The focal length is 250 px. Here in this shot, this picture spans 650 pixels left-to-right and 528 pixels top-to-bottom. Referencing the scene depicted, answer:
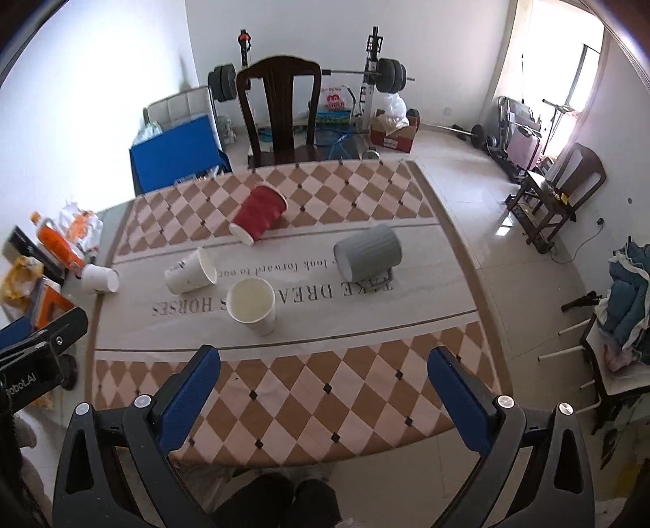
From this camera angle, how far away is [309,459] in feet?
1.033

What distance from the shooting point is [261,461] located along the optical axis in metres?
0.309

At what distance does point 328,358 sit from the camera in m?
0.404

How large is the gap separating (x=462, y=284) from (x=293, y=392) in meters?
0.403

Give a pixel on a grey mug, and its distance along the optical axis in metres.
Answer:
(367, 252), 0.421 metres

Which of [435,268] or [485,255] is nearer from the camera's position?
[435,268]

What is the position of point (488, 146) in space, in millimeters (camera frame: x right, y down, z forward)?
(1890, -1483, 2128)

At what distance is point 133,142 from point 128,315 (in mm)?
1055

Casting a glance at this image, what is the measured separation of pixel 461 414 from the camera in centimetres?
7.6

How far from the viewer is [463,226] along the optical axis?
1.553 metres

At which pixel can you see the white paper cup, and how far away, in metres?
(252, 304), 0.372 metres

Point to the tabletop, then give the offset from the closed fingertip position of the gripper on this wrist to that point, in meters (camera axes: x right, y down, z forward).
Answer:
(459, 284), offset (0.289, -0.018, 0.350)

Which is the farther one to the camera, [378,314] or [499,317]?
[499,317]

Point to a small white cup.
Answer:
[99,280]

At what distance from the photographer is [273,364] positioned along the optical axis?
0.395m

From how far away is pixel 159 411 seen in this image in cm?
6.3

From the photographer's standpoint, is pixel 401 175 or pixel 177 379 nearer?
pixel 177 379

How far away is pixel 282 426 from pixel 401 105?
2234 millimetres

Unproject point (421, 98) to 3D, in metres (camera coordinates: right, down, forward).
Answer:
(1.016, -1.850, 1.977)

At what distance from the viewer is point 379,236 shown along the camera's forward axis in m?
0.431

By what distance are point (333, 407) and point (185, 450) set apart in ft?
0.906

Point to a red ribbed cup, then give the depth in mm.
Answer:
(258, 217), 482 mm
